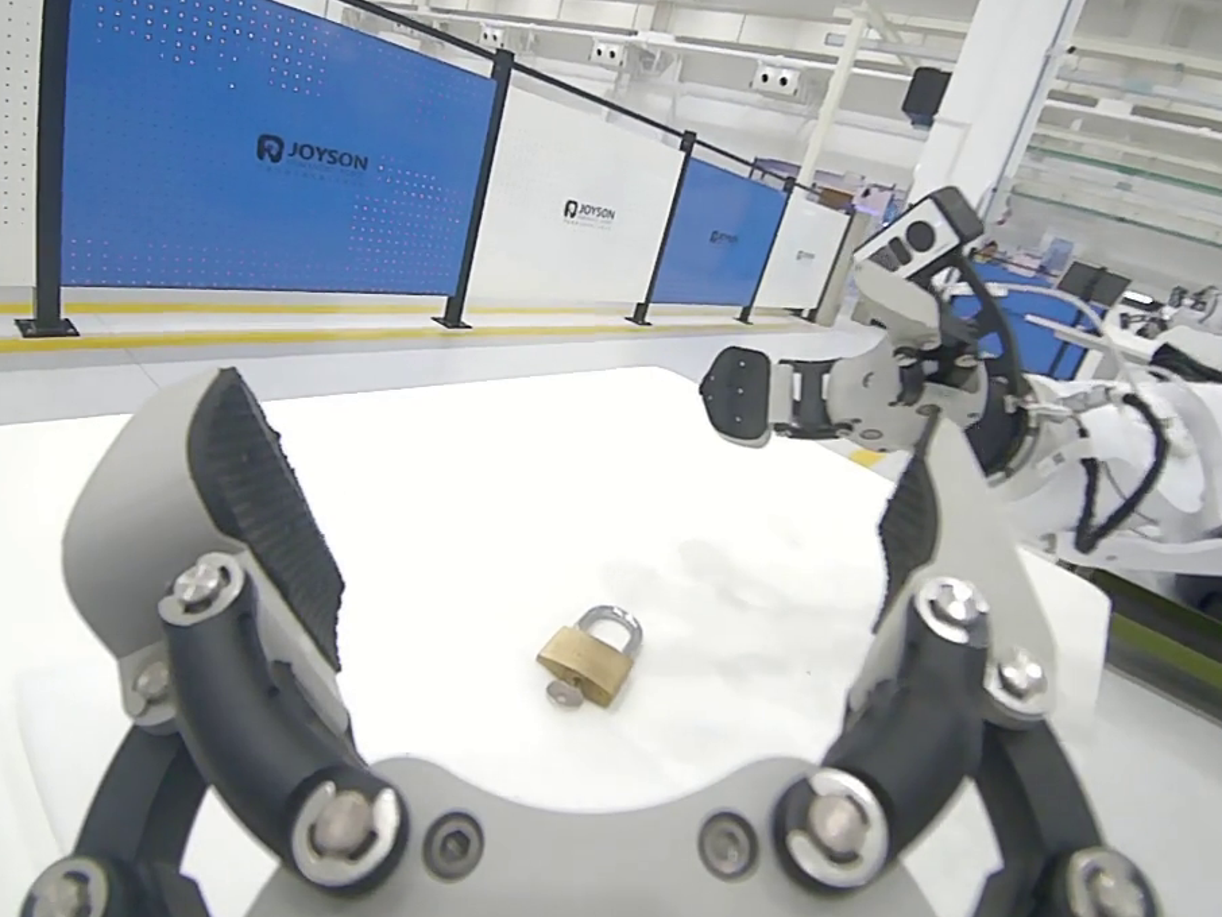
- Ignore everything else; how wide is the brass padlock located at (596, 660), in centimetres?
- The brass padlock located at (596, 660): about 4.5 cm.
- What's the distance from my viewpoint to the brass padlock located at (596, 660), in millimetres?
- Its depth is about 343 mm.
